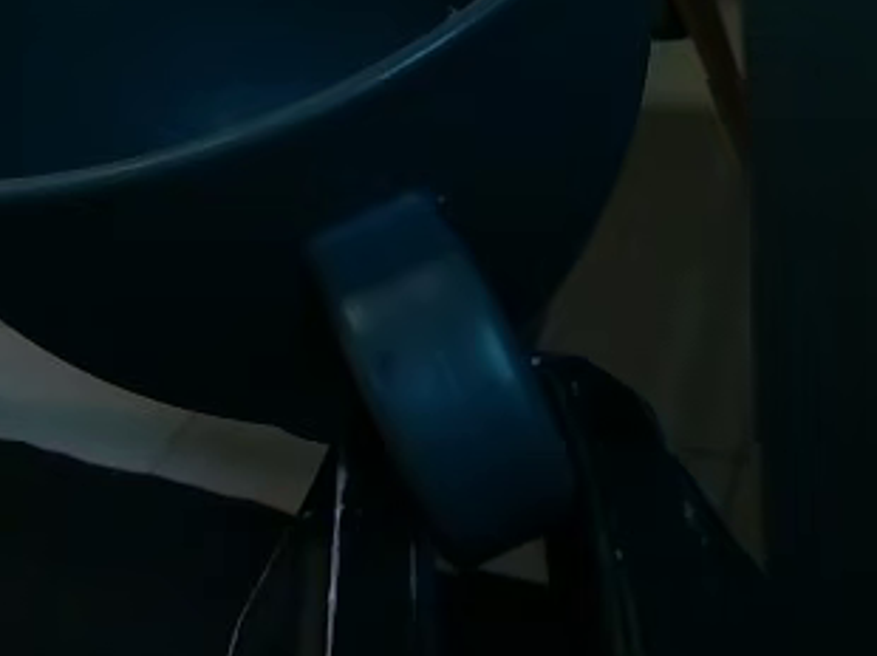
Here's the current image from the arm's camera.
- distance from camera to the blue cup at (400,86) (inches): 3.4
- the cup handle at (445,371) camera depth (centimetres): 7.9
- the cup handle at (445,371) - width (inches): 0.5
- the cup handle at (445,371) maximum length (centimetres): 2.7
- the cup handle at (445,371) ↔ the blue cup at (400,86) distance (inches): 0.9
